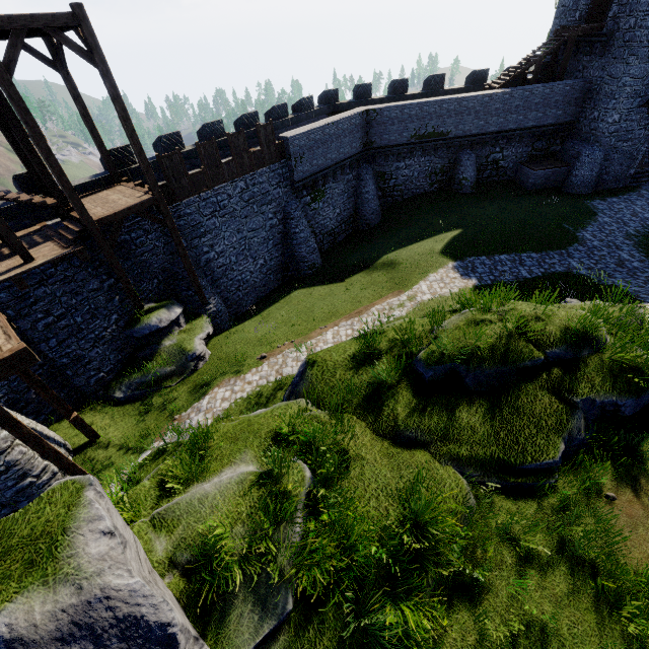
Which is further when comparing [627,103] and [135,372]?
[627,103]

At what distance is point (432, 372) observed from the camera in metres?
6.99

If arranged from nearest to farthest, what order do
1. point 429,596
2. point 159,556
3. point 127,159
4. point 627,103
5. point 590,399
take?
1. point 159,556
2. point 429,596
3. point 590,399
4. point 127,159
5. point 627,103

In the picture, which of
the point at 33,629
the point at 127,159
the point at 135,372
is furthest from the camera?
the point at 127,159

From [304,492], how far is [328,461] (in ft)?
2.07

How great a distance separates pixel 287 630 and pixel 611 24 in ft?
117

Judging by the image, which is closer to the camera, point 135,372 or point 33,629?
point 33,629

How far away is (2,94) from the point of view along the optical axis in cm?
1099

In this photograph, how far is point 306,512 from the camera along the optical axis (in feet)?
17.7

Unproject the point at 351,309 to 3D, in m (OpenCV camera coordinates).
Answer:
(1.52, -0.83, 18.31)

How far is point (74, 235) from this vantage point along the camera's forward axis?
12742 millimetres

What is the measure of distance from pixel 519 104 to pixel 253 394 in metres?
28.2

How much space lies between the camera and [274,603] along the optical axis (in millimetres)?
4574

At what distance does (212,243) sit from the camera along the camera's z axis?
1841 cm

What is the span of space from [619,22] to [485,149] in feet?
32.0

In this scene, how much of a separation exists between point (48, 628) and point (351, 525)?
3556 millimetres

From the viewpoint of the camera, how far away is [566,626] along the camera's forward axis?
4699 millimetres

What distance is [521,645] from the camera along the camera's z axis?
4.60 m

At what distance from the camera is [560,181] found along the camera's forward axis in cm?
2633

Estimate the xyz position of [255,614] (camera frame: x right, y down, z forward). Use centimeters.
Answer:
(-95, 396, 444)

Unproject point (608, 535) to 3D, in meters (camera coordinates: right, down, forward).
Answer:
(4.64, 3.45, 5.29)

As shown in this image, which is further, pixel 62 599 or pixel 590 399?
pixel 590 399

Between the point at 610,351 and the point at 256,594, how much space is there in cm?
825
